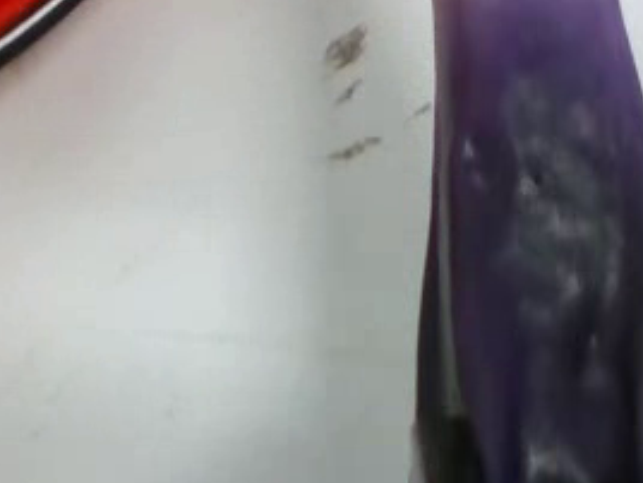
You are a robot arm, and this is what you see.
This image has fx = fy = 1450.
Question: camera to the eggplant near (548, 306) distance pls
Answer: 17.1 cm

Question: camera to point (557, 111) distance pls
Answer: 17.7 cm

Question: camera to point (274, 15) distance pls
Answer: 27.7 cm

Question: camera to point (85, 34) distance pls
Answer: 27.5 cm

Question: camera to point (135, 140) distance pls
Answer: 26.9 cm

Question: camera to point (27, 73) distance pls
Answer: 27.2 cm

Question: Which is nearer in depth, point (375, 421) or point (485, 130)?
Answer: Point (485, 130)

